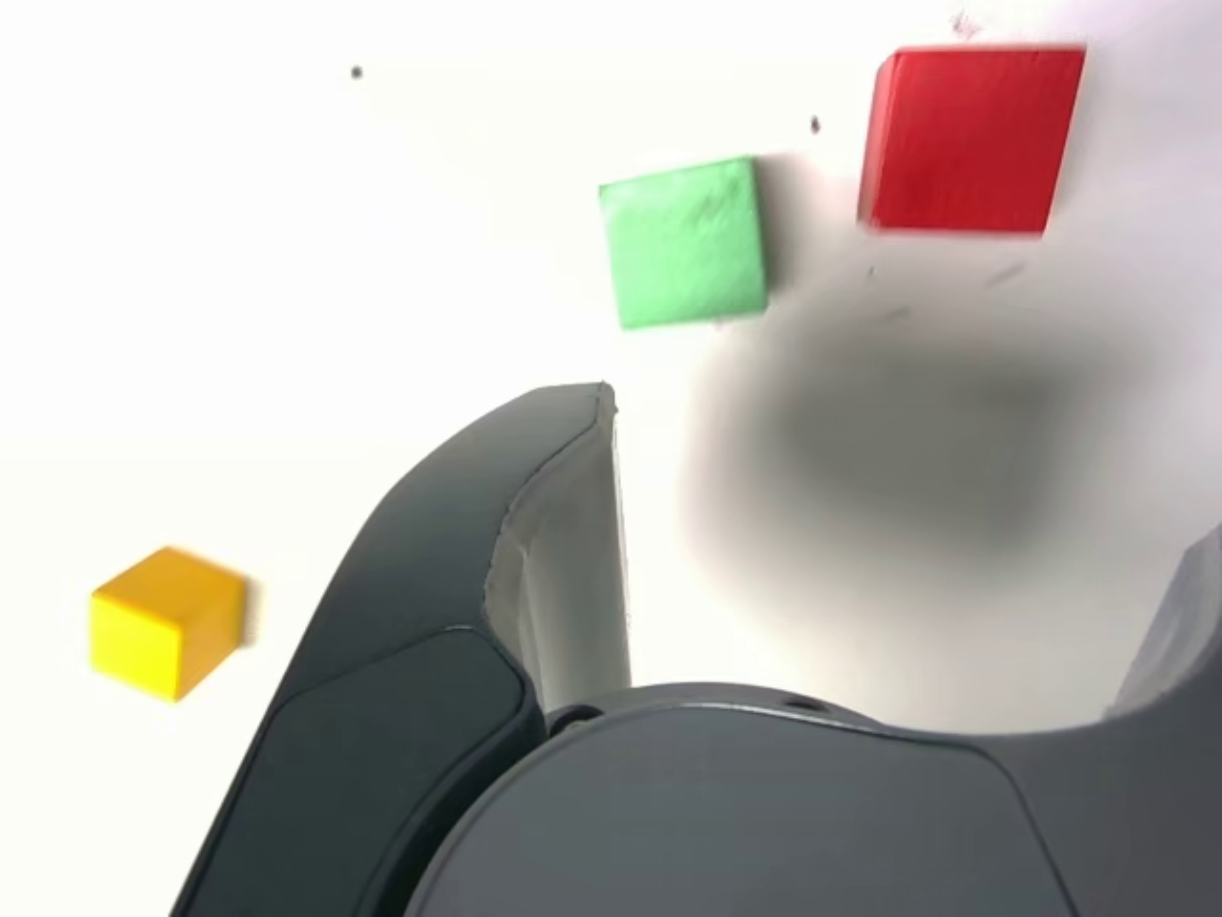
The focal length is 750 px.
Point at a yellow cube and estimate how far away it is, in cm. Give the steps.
Location: (167, 616)
Edge pixels: (95, 592), (231, 649)
Span in pixels = √((231 − 95)² + (649 − 592)²) = 147 px
True span ≈ 5.7 cm
Distance from the camera = focal length × true span ÷ span in pixels = 750 × 5.7 ÷ 147 = 29.1 cm
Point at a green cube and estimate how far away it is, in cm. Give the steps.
Location: (680, 228)
Edge pixels: (609, 254), (759, 234)
Span in pixels = √((759 − 609)² + (254 − 234)²) = 151 px
True span ≈ 3.9 cm
Distance from the camera = focal length × true span ÷ span in pixels = 750 × 3.9 ÷ 151 = 19.4 cm
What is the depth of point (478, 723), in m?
0.065
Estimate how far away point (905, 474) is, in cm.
24.1
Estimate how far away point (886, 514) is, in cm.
24.7
